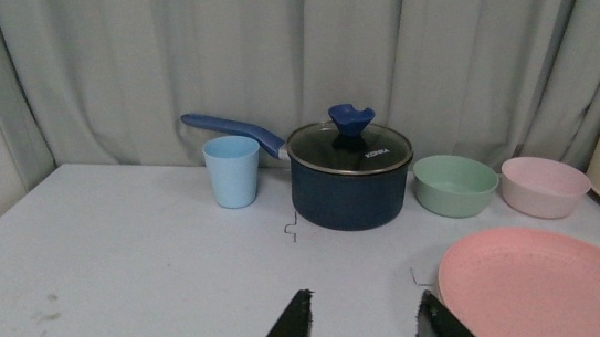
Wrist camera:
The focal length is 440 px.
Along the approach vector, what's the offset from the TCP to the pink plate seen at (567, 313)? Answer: Approx. 0.250 m
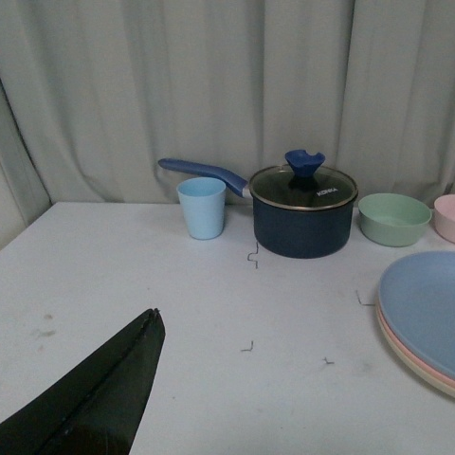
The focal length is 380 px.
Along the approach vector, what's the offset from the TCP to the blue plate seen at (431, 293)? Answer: Approx. 0.308 m
